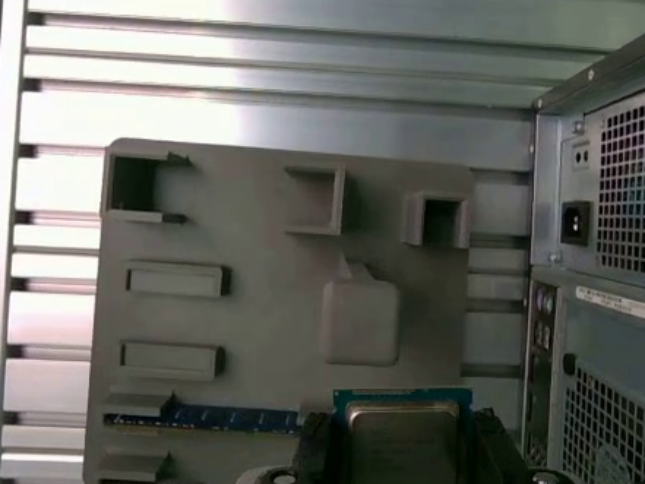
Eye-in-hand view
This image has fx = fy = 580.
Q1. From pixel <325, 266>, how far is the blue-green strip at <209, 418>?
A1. 4.2 inches

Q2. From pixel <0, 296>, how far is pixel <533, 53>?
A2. 14.0 inches

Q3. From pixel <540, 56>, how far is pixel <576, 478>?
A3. 9.5 inches

